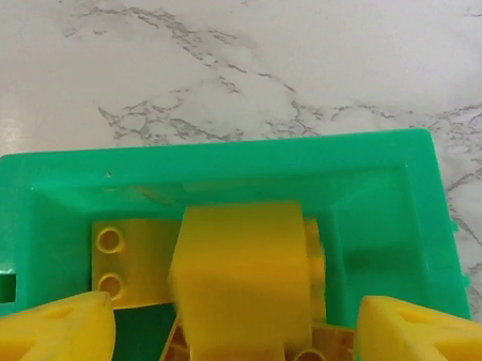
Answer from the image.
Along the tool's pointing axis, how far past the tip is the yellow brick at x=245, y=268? Around 1.1 in to go.
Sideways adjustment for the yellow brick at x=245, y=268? For the yellow brick at x=245, y=268: 0.1 in to the right.
